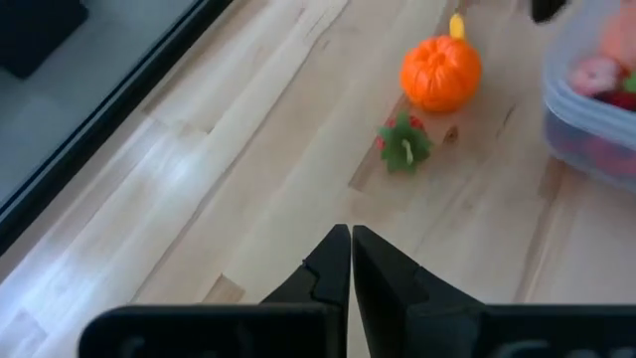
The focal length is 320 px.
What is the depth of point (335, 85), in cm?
27.1
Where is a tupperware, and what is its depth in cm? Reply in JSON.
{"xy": [590, 127], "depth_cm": 14.9}
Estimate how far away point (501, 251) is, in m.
0.19
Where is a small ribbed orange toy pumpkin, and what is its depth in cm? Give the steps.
Location: (440, 76)
Edge pixels: (400, 74), (481, 74)
Apparent size = 481 - 400 = 81 px
Real size ≈ 5.2 cm
Distance = focal length * real size / apparent size = 320 * 5.2 / 81 = 20.5 cm
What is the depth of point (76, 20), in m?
2.04
